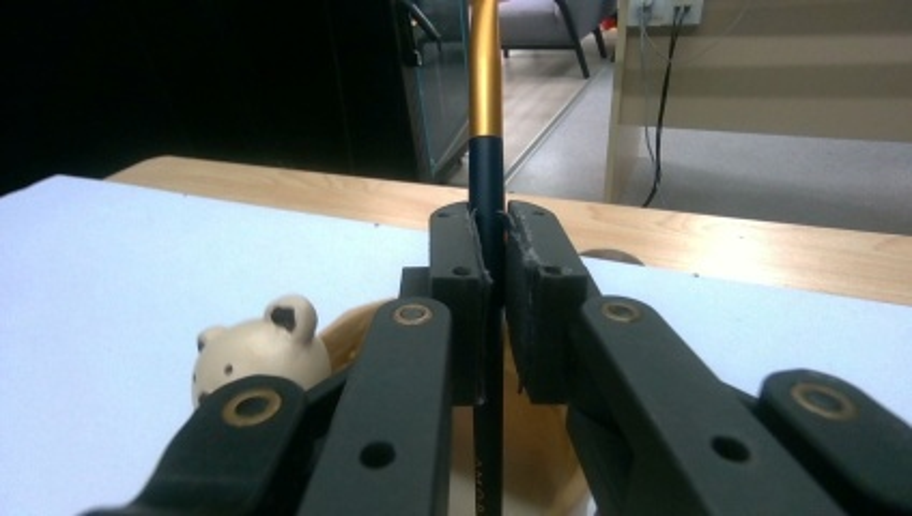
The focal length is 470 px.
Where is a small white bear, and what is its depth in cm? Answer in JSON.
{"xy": [269, 347], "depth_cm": 8.9}
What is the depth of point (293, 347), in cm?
9.0
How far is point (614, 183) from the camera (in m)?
1.525
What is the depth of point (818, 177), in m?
1.712
